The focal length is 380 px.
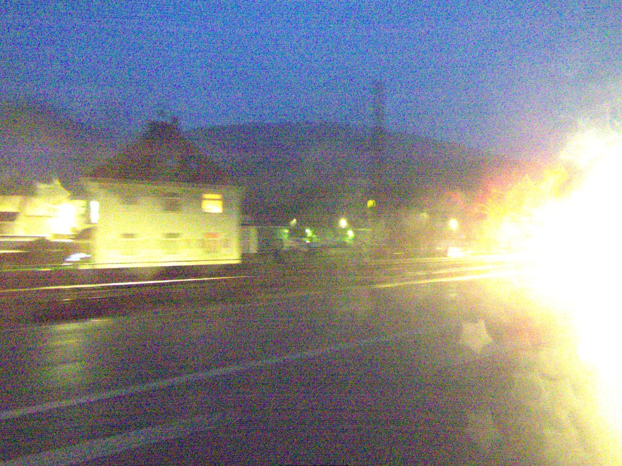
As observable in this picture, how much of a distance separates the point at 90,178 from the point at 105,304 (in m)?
27.6

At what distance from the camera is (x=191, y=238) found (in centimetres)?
3553

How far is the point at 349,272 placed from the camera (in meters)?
12.2

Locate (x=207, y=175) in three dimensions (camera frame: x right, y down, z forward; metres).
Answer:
(-9.66, -5.13, 35.96)

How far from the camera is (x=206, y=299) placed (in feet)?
29.2

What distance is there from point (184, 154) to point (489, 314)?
3443 cm

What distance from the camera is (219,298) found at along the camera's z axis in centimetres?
912

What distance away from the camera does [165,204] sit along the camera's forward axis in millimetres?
34729

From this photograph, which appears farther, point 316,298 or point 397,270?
point 397,270

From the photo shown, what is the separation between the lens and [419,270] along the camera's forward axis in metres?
14.6

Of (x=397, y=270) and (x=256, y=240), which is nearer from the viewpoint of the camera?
(x=397, y=270)

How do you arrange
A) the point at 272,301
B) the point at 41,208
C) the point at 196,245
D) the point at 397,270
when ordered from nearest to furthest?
the point at 272,301 → the point at 397,270 → the point at 196,245 → the point at 41,208

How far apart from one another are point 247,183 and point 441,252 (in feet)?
84.2

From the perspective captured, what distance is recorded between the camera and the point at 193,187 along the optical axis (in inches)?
1393

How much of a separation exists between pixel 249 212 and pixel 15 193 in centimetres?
3796

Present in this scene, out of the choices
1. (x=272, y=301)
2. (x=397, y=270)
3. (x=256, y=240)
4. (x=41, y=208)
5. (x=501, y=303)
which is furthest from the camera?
(x=41, y=208)

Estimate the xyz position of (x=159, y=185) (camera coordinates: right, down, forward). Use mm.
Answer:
(-13259, -4032, 34100)

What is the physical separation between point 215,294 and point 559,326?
7040 millimetres

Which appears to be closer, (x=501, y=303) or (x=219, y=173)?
(x=501, y=303)

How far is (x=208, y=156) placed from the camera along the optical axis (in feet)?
124

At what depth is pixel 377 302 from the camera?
8.09 m

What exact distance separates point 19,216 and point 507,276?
6202 cm

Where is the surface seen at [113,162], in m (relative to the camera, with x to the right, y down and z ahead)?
(-16.64, -5.76, 32.90)
